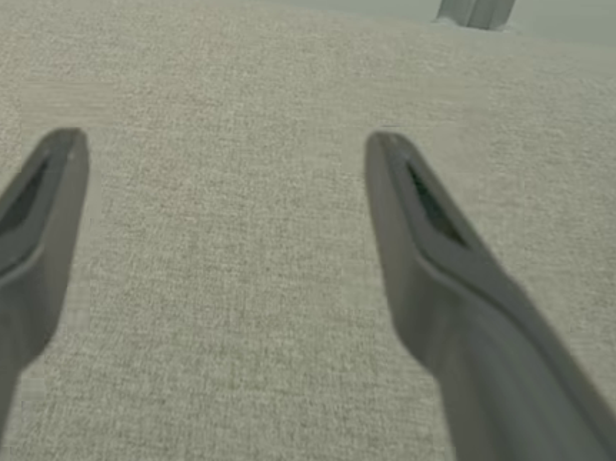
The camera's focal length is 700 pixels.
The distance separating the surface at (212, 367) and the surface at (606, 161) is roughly 21.3 cm.
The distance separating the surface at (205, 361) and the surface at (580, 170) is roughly 19.6 cm.
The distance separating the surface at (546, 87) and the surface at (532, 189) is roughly 10.1 cm.
